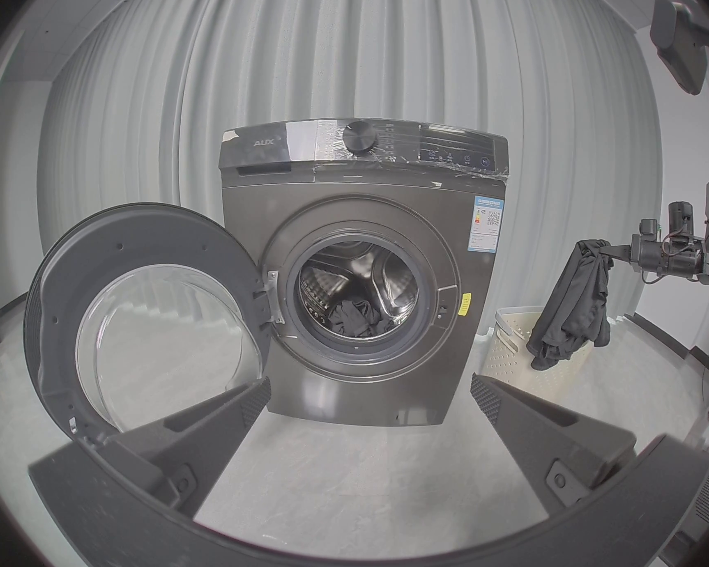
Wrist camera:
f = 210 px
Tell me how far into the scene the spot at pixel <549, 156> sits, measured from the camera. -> Roughly 68.5 cm.
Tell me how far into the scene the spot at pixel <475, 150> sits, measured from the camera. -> Roughly 31.9 cm.
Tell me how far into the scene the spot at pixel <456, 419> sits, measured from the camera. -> Roughly 64.0 cm.
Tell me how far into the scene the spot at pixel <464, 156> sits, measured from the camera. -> Roughly 32.4 cm.
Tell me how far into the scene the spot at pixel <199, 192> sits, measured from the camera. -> Roughly 88.5 cm.
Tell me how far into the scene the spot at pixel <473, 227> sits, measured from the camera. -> Roughly 37.7 cm.
